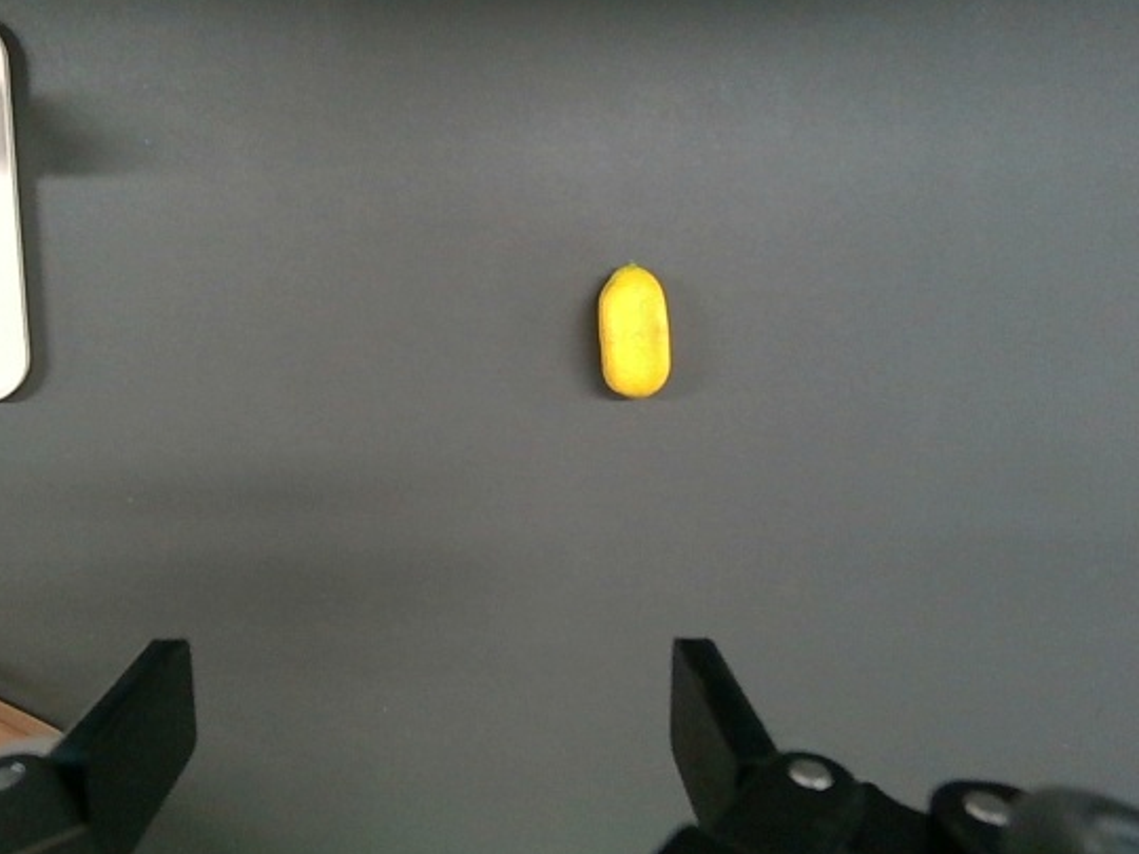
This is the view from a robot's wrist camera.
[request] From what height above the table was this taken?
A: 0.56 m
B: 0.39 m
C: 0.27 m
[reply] A
